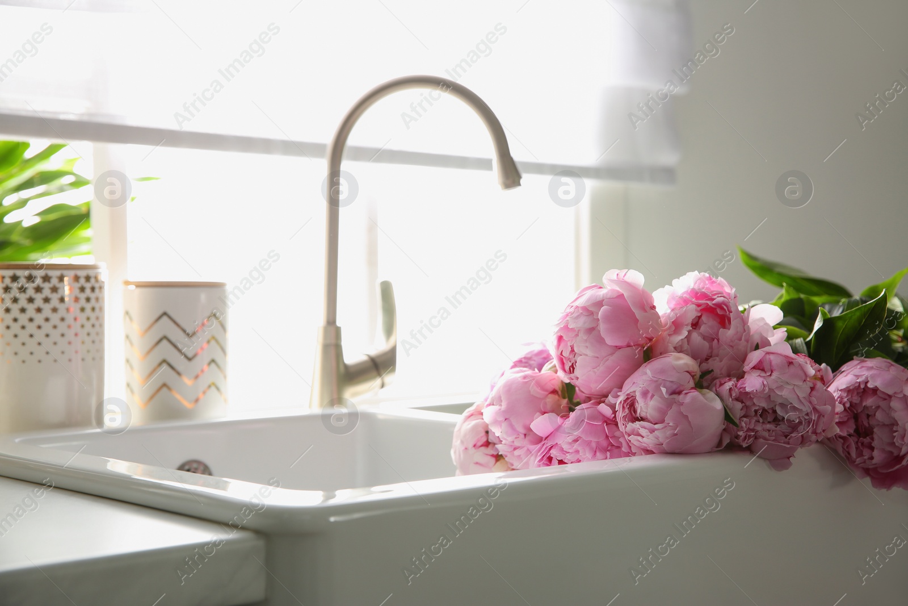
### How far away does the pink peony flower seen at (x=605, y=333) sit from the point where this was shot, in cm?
82.2 cm

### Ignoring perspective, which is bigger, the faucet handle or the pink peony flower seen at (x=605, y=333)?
the faucet handle

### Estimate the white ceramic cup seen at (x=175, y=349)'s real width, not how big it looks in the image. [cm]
9.3 cm

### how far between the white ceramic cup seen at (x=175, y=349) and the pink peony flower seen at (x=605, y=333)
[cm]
47.1 cm

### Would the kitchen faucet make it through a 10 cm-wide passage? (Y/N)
N

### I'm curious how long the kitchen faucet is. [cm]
33.8 cm

